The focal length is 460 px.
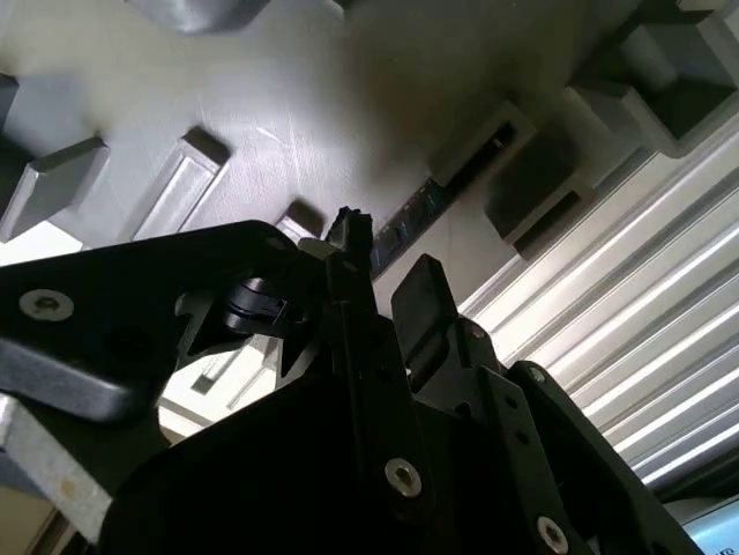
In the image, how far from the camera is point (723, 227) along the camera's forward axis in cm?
20.0

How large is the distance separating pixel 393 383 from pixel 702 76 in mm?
144

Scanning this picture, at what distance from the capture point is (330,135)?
17.3cm

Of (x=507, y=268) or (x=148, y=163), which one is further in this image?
(x=507, y=268)

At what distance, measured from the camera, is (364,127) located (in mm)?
172

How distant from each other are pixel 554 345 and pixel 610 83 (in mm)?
132

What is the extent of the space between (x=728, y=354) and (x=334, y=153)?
0.228 m

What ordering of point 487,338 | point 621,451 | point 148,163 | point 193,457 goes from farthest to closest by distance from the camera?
point 621,451, point 148,163, point 487,338, point 193,457

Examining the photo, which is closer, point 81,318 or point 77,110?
point 81,318

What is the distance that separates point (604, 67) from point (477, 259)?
8.5 centimetres

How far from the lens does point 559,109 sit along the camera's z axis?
6.67 inches

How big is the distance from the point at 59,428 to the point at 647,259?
8.93 inches

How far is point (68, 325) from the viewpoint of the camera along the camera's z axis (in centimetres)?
6.5

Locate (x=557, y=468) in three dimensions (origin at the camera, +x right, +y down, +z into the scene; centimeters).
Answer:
(4.0, 4.0, 9.5)

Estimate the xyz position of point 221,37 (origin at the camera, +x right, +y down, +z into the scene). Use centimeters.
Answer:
(-5.1, -8.3, 15.7)

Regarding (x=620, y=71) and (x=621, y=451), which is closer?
(x=620, y=71)

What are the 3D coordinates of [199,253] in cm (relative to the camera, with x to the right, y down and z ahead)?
(-3.4, -0.5, 9.2)

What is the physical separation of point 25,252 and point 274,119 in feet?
0.441

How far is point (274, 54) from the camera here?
159 mm

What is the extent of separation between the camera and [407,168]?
180 millimetres

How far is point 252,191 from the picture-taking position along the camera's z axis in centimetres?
18.4

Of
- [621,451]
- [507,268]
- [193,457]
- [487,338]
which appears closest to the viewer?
[193,457]

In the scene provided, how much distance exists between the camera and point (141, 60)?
16.0 cm
